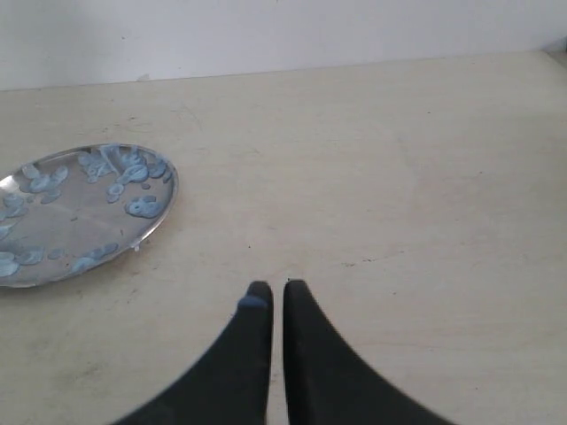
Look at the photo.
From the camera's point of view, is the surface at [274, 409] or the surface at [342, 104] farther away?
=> surface at [342, 104]
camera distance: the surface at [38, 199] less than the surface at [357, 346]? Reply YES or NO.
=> NO.
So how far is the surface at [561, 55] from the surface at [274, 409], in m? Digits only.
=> 0.639
